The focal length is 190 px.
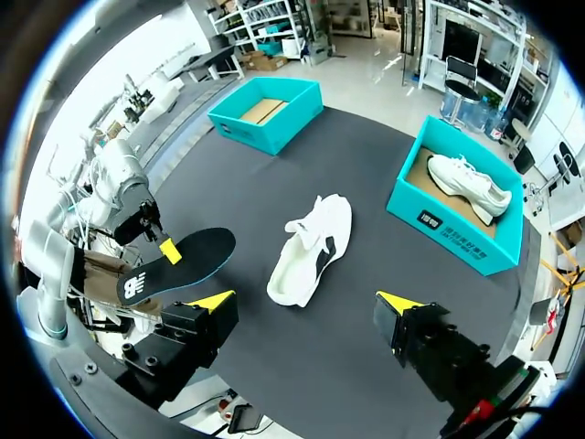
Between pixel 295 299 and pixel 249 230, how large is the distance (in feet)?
0.83

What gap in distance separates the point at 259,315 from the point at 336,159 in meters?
0.50

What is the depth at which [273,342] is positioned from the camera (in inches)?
16.01

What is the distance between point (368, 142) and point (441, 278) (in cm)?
47.0

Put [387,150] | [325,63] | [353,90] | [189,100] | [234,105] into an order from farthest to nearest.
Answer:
[325,63] → [353,90] → [189,100] → [234,105] → [387,150]

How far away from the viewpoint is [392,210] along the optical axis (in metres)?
0.46

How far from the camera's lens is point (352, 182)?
0.53 metres

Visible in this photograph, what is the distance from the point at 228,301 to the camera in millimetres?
93

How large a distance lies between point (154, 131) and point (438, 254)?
1980mm

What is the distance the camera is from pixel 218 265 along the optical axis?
0.30 meters

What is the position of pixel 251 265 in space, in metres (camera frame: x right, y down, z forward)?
(-0.147, 0.109, 0.493)

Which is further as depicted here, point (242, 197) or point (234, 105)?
point (234, 105)

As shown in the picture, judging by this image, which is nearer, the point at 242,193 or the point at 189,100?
the point at 242,193

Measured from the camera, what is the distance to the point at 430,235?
1.371ft

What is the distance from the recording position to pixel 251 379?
14.66 inches

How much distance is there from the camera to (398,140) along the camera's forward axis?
1.822ft

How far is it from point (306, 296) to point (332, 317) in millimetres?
81

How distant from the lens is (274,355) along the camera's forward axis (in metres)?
0.39

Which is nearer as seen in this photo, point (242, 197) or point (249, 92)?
point (242, 197)

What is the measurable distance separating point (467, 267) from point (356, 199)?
37.1 cm

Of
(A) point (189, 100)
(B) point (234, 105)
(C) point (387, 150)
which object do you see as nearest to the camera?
(C) point (387, 150)

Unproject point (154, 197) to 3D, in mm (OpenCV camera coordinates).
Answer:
(-740, -136, 715)

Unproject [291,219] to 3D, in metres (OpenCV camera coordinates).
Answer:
(-0.043, -0.016, 0.521)
